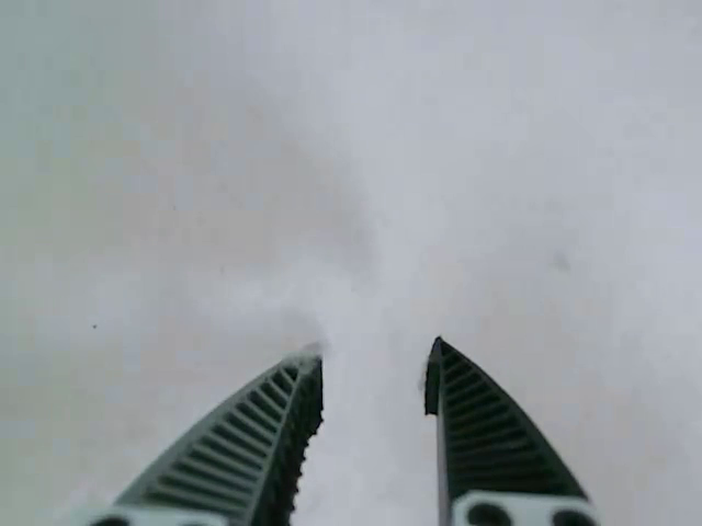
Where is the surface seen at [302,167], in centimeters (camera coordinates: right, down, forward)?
(-1.5, -3.0, 14.9)

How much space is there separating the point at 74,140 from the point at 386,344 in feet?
0.358

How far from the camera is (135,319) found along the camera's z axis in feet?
0.480

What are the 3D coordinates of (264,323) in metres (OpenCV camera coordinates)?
(-0.027, 0.018, 0.151)

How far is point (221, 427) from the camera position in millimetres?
98

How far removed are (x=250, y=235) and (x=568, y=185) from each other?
103 mm

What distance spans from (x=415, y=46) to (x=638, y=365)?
0.128 m

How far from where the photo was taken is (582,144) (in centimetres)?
16.0

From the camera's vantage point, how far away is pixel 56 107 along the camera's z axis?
139 mm

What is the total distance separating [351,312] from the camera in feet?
0.507

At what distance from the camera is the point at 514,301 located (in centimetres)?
16.1

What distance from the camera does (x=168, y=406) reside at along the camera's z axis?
149mm

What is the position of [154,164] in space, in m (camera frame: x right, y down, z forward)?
(-0.057, -0.029, 0.144)

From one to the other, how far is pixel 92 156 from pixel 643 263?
175 millimetres

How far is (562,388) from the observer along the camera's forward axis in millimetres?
166

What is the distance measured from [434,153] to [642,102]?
71mm

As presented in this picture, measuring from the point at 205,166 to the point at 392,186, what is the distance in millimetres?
56

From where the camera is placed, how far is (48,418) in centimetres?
14.5
